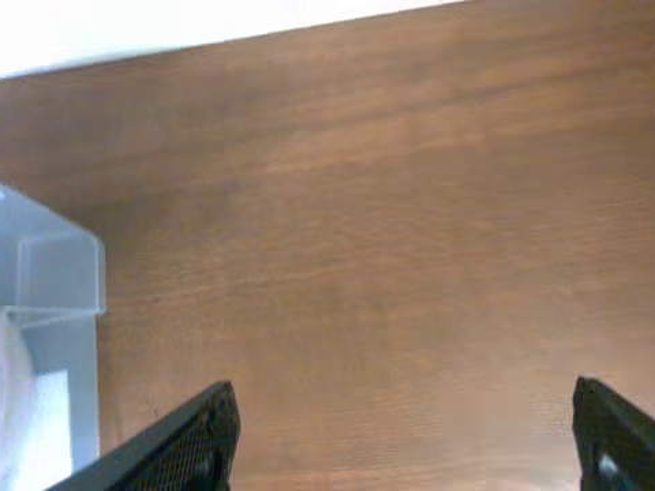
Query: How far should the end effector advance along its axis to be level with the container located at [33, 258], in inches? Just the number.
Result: 10.2
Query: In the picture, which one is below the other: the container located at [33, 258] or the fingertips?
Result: the fingertips
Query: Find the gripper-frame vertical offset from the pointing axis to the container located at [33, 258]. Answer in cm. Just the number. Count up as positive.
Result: -9.4
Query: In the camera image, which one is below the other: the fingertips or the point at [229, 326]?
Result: the fingertips
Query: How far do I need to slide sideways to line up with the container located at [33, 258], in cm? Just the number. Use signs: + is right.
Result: -30.7
